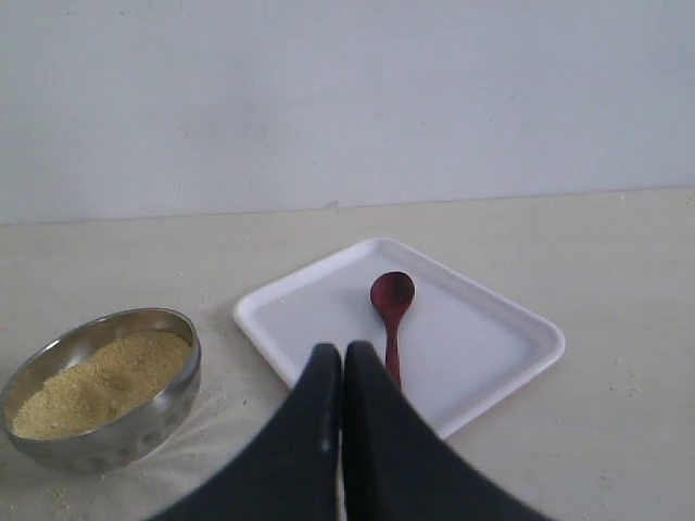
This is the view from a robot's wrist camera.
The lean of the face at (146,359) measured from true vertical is 77 deg.
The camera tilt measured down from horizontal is 30 deg.
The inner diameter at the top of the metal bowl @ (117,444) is 5.2 inches.
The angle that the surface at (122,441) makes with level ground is 78 deg.
